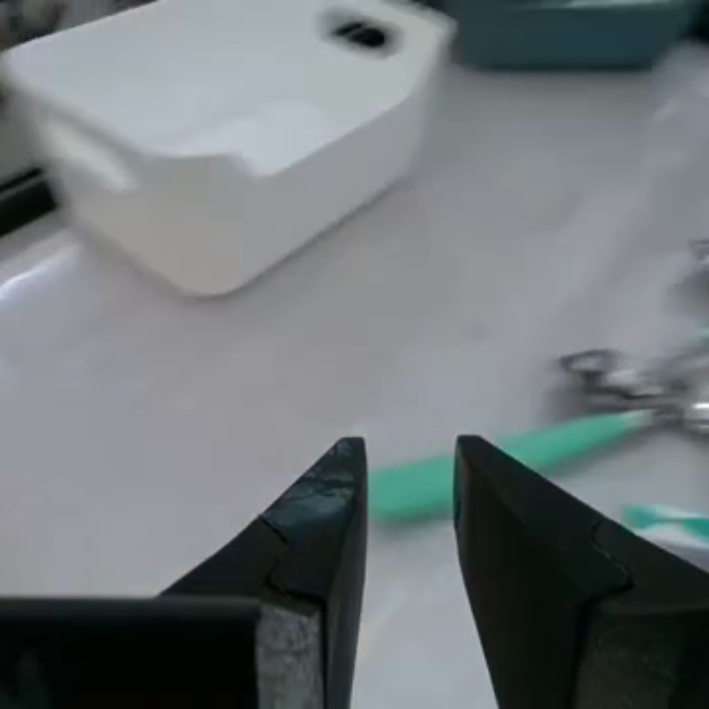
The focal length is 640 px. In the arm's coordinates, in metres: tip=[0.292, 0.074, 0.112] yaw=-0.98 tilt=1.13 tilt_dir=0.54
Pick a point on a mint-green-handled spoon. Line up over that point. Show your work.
Mint-green-handled spoon: pixel (408, 485)
Where the gripper would land: (341, 697)
Offset right in the picture ≈ 0.023 m
Offset up in the picture ≈ 0.068 m
Picture right, in the arm's axes = (cos(yaw), sin(yaw)) = (cos(-0.98), sin(-0.98)) = (0.557, -0.830)
Picture up, in the arm's axes = (-sin(yaw), cos(yaw)) = (0.830, 0.557)
Move = offset right * picture right + offset up * picture up = 0.023 * (0.557, -0.830) + 0.068 * (0.830, 0.557) = (0.069, 0.019) m
Target = tip + move = (0.292, 0.074) + (0.069, 0.019) = (0.361, 0.093) m
Length of the move = sqrt(0.069^2 + 0.019^2) = 0.072 m
Lined up before the move (within 0.02 m)? 0.072 >= 0.02, so no
